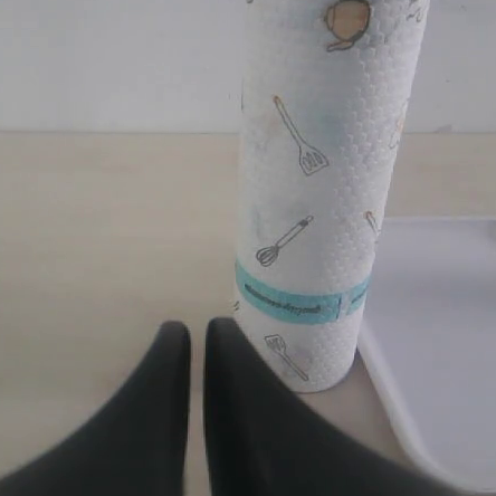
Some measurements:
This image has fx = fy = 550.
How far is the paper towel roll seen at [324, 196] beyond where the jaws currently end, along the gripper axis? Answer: 15.2 centimetres
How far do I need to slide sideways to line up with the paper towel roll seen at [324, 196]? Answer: 5.9 centimetres right
